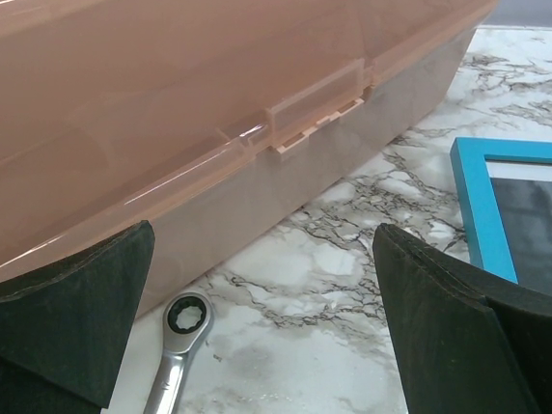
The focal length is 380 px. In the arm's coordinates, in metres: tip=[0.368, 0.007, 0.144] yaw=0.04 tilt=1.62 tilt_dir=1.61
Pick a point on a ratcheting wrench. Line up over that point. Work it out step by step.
Ratcheting wrench: at (183, 331)
Going straight down, the gripper lands at: (279, 349)
Offset right in the image ~ -0.062 m
Offset up in the image ~ 0.009 m
Image right, in the arm's axes = (cos(yaw), sin(yaw)) = (cos(0.04), sin(0.04)) = (0.999, 0.040)
Image up, in the arm's axes = (-sin(yaw), cos(yaw)) = (-0.040, 0.999)
Move = offset right * image right + offset up * image up = -0.062 * (0.999, 0.040) + 0.009 * (-0.040, 0.999) = (-0.062, 0.007) m
New position = tip + move = (0.368, 0.007) + (-0.062, 0.007) = (0.306, 0.014) m
Distance to move = sqrt((-0.062)**2 + 0.007**2) = 0.062 m
Lined up already (within 0.02 m)? 0.062 >= 0.02, so no
